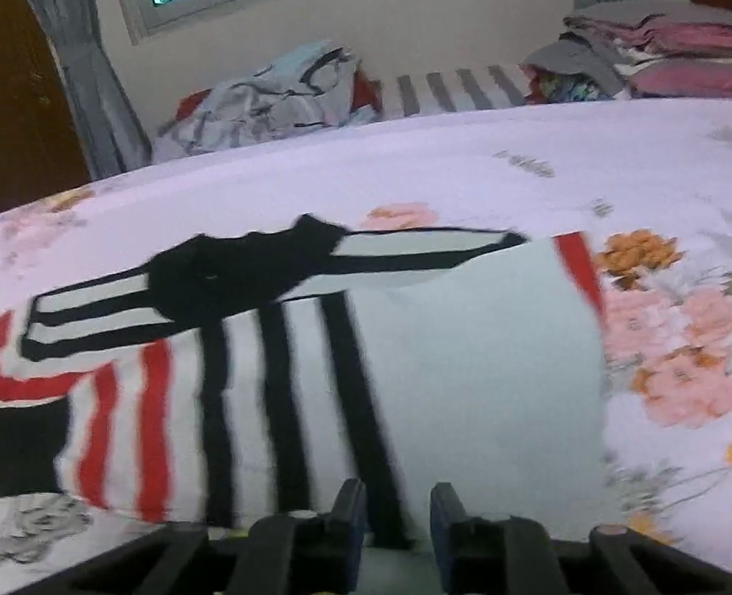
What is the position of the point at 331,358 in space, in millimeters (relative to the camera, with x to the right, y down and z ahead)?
(-18, 32, 280)

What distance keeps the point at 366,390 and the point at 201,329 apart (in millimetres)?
120

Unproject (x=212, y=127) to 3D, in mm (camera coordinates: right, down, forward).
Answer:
(-391, -438, 1280)

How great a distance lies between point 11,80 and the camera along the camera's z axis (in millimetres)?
1724

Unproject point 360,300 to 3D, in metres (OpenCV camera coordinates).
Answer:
(-0.003, 0.001, 0.315)

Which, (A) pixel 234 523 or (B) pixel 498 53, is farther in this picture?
(B) pixel 498 53

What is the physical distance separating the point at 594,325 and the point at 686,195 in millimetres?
194

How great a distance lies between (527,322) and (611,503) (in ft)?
0.361

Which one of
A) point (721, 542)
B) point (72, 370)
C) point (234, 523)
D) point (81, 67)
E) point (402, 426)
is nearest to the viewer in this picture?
point (721, 542)

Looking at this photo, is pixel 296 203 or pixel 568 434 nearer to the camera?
pixel 568 434

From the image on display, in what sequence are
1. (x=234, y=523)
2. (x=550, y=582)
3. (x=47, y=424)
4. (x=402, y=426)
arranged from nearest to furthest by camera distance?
(x=550, y=582), (x=234, y=523), (x=402, y=426), (x=47, y=424)

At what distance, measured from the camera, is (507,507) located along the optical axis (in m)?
0.192

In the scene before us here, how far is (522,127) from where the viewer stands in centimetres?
49.0

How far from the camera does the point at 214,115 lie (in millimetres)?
1293

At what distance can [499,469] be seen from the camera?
20.7cm

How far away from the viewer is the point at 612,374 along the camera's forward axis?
245 millimetres

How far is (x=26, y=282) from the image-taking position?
0.461 m

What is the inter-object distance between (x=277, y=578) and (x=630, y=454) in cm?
19.2

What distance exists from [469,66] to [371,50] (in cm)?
34.5

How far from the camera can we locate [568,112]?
50.5 cm

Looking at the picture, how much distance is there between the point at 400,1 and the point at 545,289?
1705mm

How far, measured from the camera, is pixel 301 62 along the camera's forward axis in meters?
1.434

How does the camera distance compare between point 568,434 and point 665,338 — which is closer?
point 568,434
